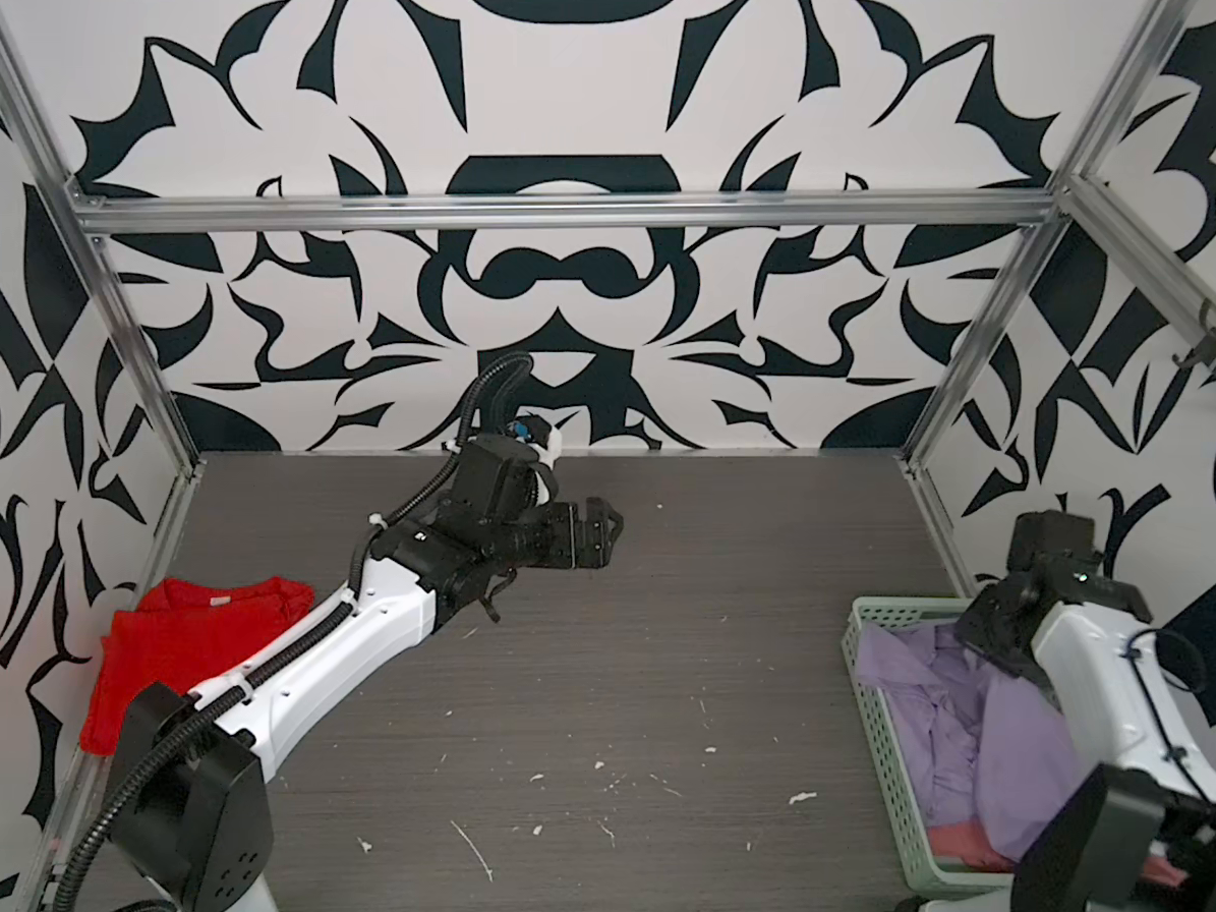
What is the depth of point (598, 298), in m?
1.083
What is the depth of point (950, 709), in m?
0.871
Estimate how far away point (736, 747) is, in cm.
92.7
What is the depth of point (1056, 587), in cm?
59.7
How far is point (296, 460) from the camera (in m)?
1.272
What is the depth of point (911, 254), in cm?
101.7
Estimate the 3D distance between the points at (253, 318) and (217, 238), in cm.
12.4
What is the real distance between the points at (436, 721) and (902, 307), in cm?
85.6
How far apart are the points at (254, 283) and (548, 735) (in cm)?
71.3
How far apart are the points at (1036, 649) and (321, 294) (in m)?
0.922
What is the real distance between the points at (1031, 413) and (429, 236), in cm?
82.0
